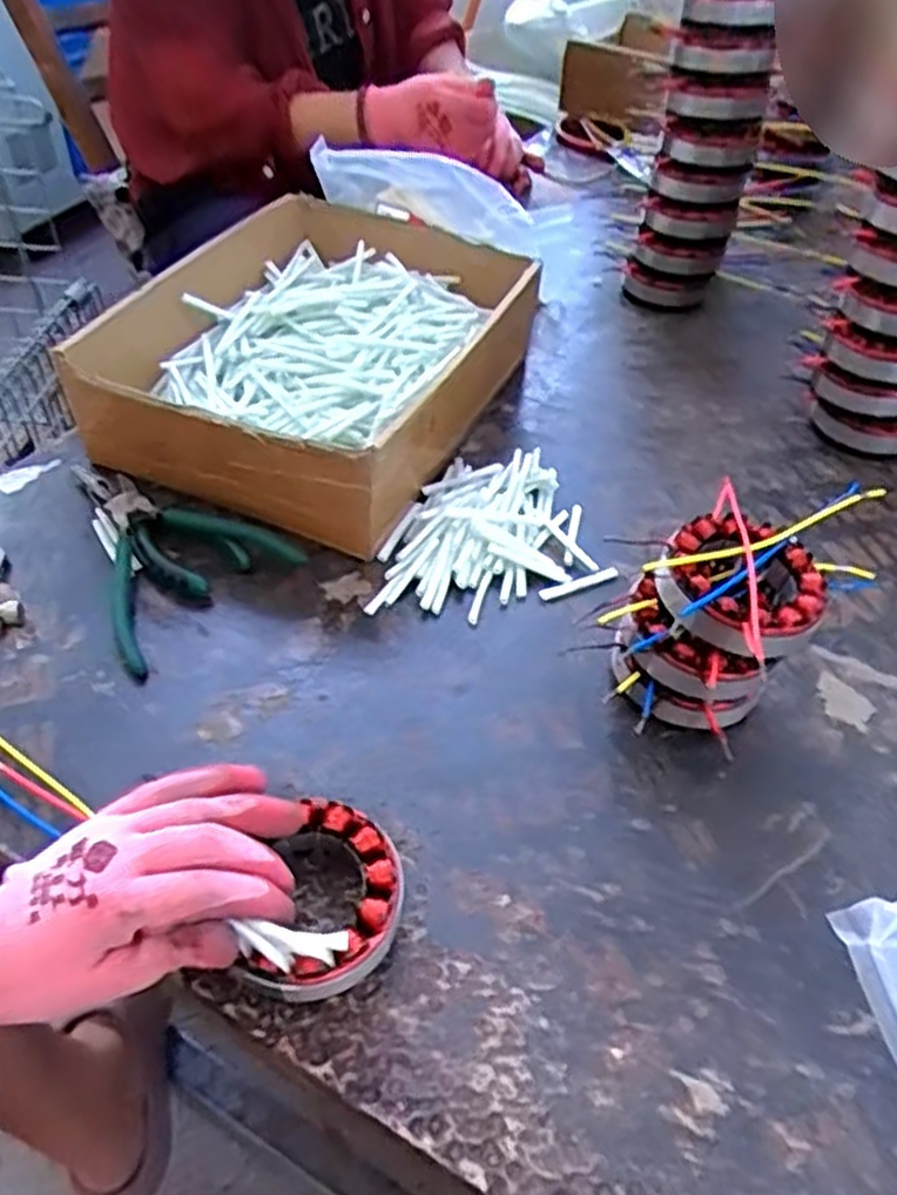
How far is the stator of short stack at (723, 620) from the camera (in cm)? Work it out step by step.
Edge pixels: (665, 548), (820, 624)
Actual size ≈ 9.2 cm
Size in pixels = sqrt((820 - 665)^2 + (624 - 548)^2) = 173 px
Focal length ≈ 860 px
Distance = focal length * actual size / size in pixels = 860 * 9.2 / 173 = 45.7 cm
